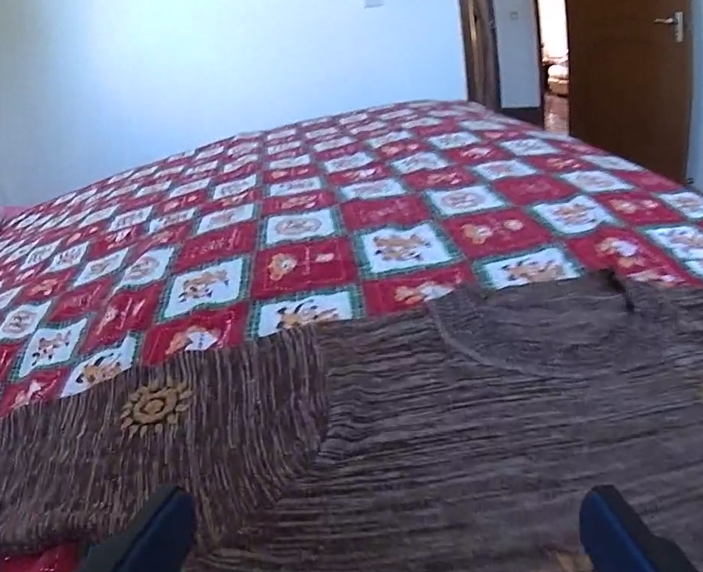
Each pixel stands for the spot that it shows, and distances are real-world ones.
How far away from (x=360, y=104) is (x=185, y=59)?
87.5 centimetres

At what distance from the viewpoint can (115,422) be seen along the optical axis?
0.280 metres

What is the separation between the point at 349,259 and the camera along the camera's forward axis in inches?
16.92

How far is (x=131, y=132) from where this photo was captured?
1.963m

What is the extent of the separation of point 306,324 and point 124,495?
0.172 metres

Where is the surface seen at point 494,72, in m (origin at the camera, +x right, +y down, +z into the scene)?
(1.232, -1.967, 3.731)

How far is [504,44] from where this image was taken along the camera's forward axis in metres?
3.623

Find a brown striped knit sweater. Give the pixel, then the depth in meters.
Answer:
(511, 461), 0.205 meters

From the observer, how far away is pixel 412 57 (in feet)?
6.948

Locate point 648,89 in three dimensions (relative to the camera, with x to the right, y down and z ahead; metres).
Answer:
(1.458, -1.065, 1.848)

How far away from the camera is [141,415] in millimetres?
279

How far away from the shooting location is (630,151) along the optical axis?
213.2 cm

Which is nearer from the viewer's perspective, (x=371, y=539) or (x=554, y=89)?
(x=371, y=539)

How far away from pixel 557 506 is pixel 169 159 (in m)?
1.326

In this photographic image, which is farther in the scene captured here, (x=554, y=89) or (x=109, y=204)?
(x=554, y=89)

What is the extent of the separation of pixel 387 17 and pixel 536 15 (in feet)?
7.873

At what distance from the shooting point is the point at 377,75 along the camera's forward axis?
2.125 m
